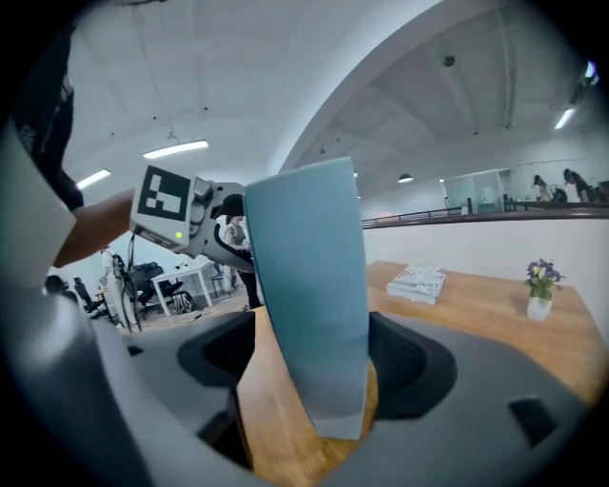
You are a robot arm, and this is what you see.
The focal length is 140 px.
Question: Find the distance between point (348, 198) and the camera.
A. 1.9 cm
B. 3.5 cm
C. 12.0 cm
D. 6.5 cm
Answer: D

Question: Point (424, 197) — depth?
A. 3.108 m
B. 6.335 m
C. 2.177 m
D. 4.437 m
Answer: D

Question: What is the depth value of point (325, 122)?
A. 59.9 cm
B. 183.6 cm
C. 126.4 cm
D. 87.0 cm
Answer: C

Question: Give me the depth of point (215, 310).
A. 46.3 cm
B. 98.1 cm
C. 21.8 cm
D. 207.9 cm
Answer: D

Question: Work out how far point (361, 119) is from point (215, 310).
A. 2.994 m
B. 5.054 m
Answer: B

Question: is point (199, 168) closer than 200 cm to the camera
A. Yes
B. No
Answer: B

